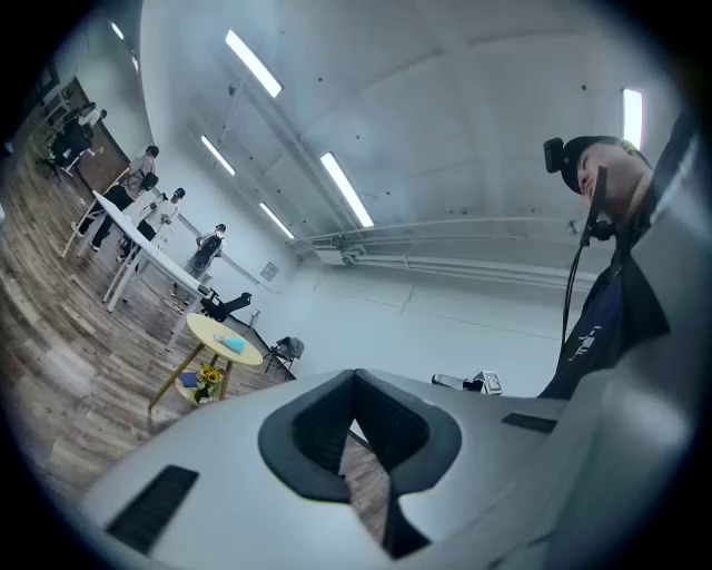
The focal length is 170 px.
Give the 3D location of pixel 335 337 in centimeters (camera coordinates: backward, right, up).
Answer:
(-348.7, -43.5, -119.0)

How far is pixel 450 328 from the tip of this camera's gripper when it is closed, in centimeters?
284.0

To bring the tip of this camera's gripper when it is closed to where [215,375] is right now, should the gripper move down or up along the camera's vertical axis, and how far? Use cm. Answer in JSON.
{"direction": "down", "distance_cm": 65.9}

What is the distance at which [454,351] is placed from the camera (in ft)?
7.219

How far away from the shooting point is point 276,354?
303.1 centimetres

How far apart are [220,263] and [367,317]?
4.796 m

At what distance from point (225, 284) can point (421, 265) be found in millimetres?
5659

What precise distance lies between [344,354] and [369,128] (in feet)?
13.225

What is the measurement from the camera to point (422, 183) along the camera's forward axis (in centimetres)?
260.3

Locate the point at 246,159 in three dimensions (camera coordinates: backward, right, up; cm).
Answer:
(-336.5, -286.0, 321.6)

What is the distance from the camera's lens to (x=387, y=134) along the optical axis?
2123mm

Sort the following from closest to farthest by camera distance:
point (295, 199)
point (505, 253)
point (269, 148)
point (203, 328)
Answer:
point (203, 328), point (505, 253), point (269, 148), point (295, 199)

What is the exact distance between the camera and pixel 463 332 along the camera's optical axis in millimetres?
2281

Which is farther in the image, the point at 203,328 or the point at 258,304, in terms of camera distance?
the point at 258,304

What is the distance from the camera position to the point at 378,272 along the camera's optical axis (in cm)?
399.6

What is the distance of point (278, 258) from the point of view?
5942mm

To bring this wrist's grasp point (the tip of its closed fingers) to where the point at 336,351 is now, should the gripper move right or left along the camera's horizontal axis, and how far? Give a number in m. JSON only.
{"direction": "left", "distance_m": 0.400}

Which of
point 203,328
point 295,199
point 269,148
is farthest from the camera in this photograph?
point 295,199

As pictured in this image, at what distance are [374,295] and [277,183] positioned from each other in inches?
151.80

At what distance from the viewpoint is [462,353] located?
2.122 meters

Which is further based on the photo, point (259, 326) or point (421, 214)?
point (259, 326)

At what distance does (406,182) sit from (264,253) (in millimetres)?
5064

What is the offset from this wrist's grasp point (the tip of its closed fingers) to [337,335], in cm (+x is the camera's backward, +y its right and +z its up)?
(-339.3, -39.7, -109.1)

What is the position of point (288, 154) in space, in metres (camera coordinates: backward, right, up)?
(-2.711, -1.317, 2.524)

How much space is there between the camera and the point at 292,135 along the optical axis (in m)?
2.479

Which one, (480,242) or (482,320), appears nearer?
(482,320)

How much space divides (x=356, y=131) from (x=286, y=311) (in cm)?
493.9
